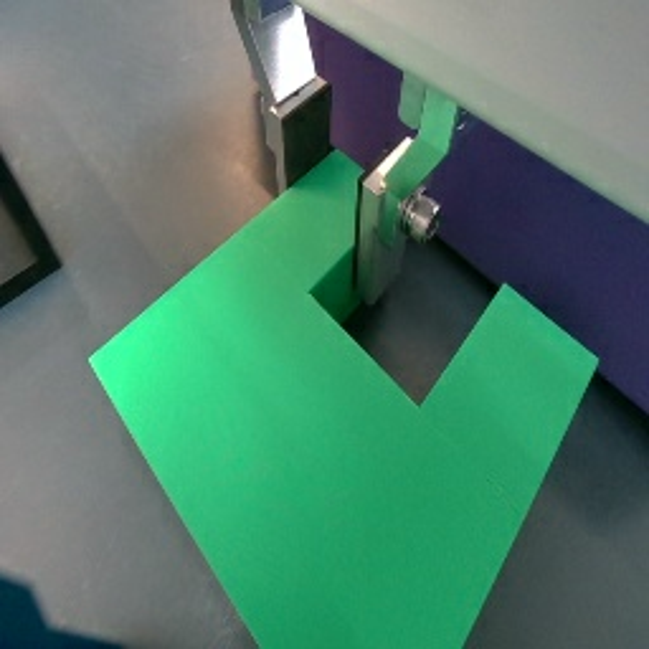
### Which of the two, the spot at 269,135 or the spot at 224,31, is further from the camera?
the spot at 224,31

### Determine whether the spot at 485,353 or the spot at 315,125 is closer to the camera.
the spot at 485,353

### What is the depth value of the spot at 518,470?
103 millimeters

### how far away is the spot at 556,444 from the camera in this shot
106 millimeters

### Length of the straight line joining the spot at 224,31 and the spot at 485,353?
219 millimeters

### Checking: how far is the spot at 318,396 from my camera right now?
111 millimeters

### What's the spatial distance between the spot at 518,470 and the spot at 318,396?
55 millimeters

